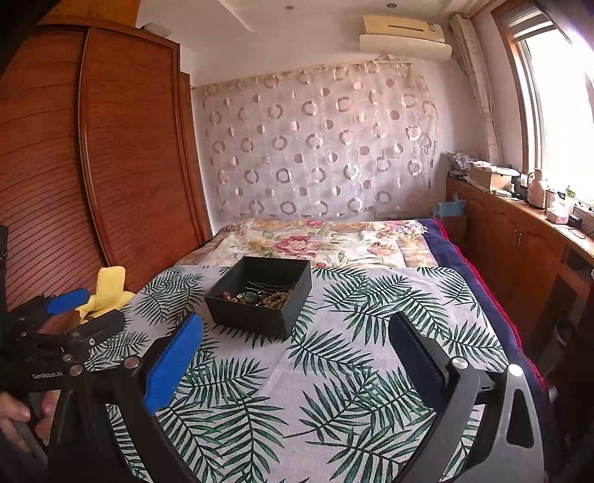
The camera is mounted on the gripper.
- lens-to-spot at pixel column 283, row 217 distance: 229 cm
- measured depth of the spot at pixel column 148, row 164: 95 cm
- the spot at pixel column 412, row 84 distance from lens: 147 cm
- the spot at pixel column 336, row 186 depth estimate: 206 cm
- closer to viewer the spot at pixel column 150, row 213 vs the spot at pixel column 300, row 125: the spot at pixel column 150, row 213
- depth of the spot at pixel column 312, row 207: 219 cm
